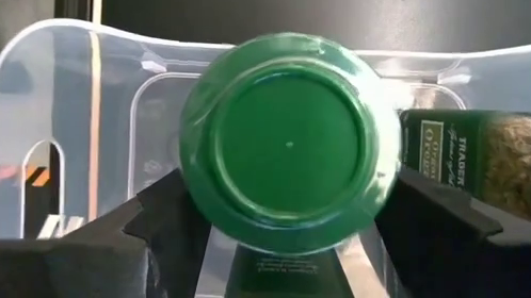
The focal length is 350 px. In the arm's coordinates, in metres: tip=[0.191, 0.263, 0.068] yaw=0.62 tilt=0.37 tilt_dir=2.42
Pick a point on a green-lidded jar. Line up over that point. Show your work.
Green-lidded jar: pixel (287, 143)
Where the gripper would land: (292, 167)
Gap right in the picture ≈ -0.002 m
Gap up in the picture ≈ 0.011 m
Picture right, in the arm's axes = (cos(yaw), sin(yaw)) = (cos(0.62), sin(0.62)) = (0.814, 0.581)
Picture up, in the arm's axes = (-sin(yaw), cos(yaw)) = (-0.581, 0.814)
Move = gap right × picture right + gap up × picture up = -0.002 × (0.814, 0.581) + 0.011 × (-0.581, 0.814) = (-0.008, 0.008) m
Target = tip + move = (0.191, 0.263) + (-0.008, 0.008) = (0.183, 0.271) m
Length of the move = √((-0.008)² + 0.008²) = 0.011 m
Lined up already (within 0.02 m)? 0.011 < 0.02, so yes
